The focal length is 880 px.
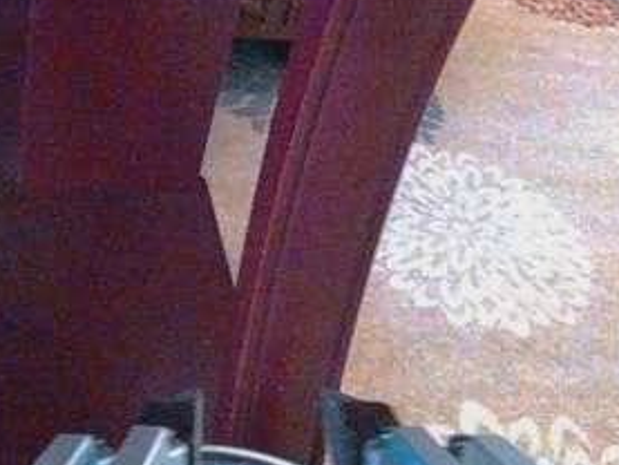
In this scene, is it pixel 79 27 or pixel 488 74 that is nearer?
pixel 79 27

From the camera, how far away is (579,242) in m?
1.113

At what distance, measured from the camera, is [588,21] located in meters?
1.643

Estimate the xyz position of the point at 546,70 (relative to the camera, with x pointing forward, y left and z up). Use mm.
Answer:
(1444, -377, 261)

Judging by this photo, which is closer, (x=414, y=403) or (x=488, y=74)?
(x=414, y=403)

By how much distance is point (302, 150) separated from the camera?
44.2cm

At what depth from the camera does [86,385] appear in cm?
69.4

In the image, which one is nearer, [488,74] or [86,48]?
[86,48]

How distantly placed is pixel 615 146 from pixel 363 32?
1003mm

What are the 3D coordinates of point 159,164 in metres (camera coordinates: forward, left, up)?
(0.865, 0.151, 0.068)

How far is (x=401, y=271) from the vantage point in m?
0.984

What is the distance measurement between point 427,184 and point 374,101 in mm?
697

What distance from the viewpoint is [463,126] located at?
4.081 feet

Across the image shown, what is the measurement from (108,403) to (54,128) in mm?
273

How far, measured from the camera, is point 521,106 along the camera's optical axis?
133.2cm

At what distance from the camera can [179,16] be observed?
77.3cm

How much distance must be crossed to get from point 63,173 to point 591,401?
57.6 cm

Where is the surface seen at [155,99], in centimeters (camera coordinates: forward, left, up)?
(81.8, 14.7, 12.6)

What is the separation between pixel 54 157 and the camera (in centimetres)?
82.0

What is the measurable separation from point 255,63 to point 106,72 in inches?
17.92

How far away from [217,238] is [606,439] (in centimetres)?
42.6
